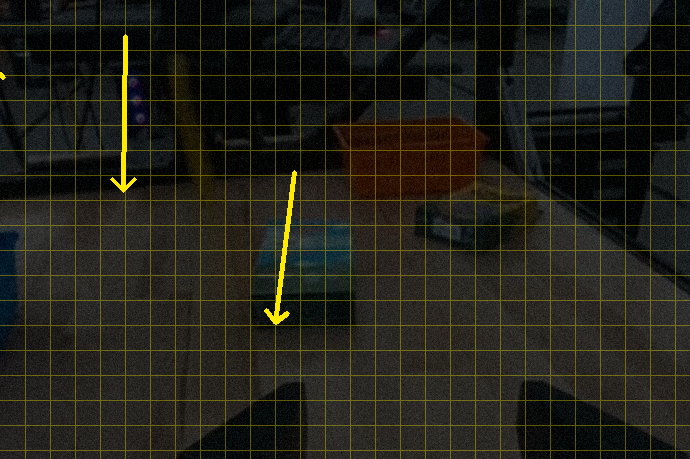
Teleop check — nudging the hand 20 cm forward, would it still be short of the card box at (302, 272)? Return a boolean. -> true
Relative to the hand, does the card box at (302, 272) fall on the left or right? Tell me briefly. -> To line up with the card box at (302, 272), the gripper must shift left.
